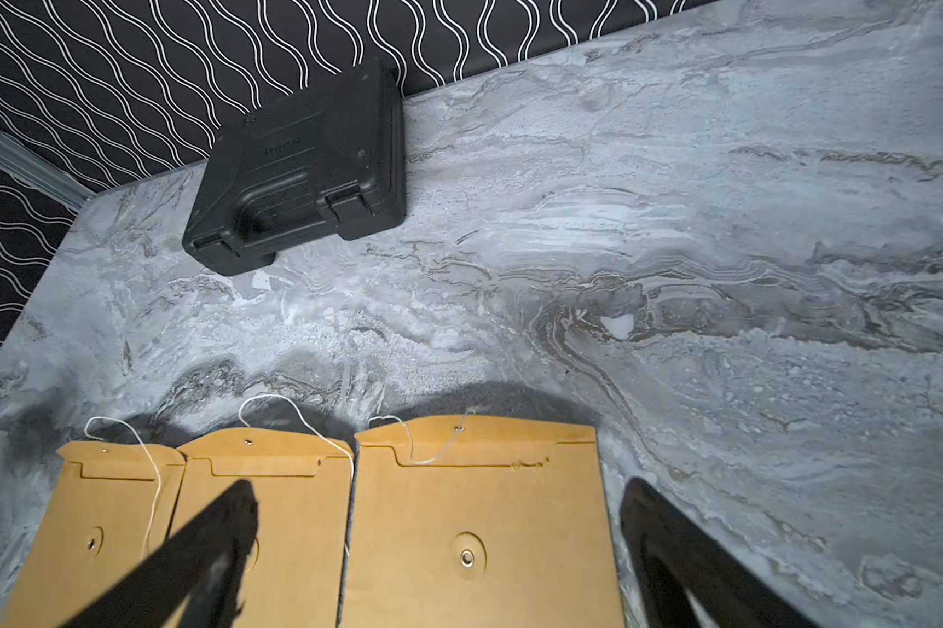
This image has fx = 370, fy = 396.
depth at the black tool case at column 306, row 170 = 36.3 centimetres
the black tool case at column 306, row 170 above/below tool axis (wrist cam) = up: 2.6 centimetres
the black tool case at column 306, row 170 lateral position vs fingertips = left: 13.6 centimetres
